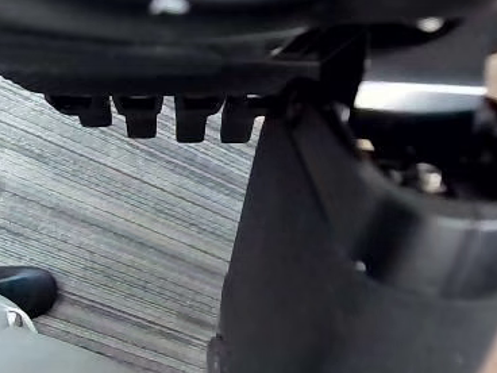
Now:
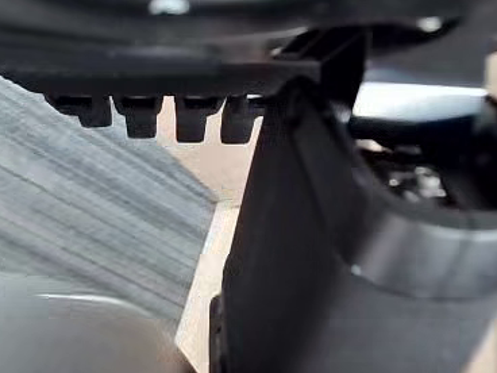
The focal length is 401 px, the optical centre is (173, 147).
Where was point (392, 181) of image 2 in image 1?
on the gripper
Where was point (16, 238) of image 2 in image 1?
[145, 239]
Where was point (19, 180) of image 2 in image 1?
[140, 183]
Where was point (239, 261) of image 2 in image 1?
on the gripper
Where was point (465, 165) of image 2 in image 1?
on the gripper
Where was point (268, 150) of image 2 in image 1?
on the gripper
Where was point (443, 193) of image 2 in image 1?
on the gripper
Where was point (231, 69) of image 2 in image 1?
on the gripper
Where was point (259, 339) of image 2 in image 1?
on the gripper
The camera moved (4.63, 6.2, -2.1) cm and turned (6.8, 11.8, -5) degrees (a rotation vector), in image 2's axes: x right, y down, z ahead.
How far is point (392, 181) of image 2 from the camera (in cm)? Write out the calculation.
Match in image 1: it moves with the camera, so can't triangulate
Depth by eye ≈ 4.7 cm
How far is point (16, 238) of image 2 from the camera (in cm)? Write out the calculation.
Match in image 1: (145, 239)
Lens distortion: small
Without the rotation = (145, 239) rotated by (-6.8, -11.8, 5) degrees = (46, 289)
Parallax in y = 289 - 238 = 51 px
Pixels from centre = 289 - 147 = 142 px
Depth = (focal length × move down - pixels from centre × move ahead) / parallax = (401 × 6.2 - 142 × (-2.1)) / 51 = (2486.2 - (-298.2)) / 51 = 2784.4 / 51 = 54.6 cm
